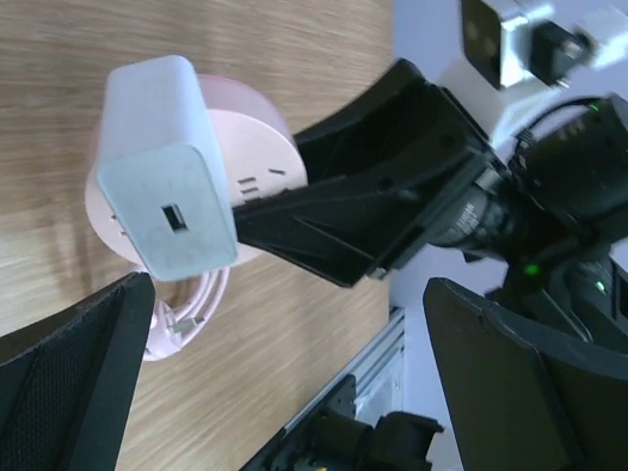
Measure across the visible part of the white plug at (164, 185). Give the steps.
Real span ≈ 7.4 cm
Endpoints: (131, 64), (189, 276)
Span in pixels = √((189 − 131)² + (276 − 64)²) = 220 px
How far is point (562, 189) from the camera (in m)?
0.254
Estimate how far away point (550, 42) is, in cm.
18.8
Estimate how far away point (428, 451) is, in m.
0.474
